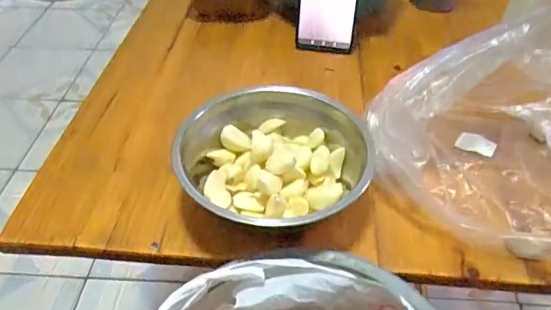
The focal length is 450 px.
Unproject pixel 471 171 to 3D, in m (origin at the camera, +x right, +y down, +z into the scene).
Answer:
(0.194, 0.016, 0.448)

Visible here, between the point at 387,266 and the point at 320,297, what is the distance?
0.065 m

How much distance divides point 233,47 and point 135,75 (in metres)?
0.136

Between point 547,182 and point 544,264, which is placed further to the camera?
point 547,182

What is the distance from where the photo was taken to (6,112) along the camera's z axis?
4.317ft

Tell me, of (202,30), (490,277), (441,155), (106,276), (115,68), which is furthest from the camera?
(106,276)

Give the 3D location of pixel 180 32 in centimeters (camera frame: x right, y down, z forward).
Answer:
(-13.2, -17.1, 63.4)

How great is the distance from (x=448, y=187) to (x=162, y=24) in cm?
44.6

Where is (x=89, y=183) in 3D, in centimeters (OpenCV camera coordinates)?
(-17.7, 2.7, 43.2)

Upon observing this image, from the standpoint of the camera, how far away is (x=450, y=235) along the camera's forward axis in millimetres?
394

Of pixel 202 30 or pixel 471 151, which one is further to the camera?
pixel 202 30

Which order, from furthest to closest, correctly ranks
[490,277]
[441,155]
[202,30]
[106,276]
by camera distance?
1. [106,276]
2. [202,30]
3. [441,155]
4. [490,277]

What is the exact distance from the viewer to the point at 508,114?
1.639 ft

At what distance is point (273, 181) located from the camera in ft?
1.302

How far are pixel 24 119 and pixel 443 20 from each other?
3.908ft

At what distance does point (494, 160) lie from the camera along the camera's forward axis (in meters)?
0.458

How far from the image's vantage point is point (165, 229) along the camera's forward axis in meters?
0.404

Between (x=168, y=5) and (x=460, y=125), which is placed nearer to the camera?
(x=460, y=125)

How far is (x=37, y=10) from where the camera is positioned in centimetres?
181.5

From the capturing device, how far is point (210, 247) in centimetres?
38.0

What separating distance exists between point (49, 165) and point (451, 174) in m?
0.394

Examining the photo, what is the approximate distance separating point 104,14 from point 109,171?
4.965 feet

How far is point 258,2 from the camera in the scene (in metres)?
0.690
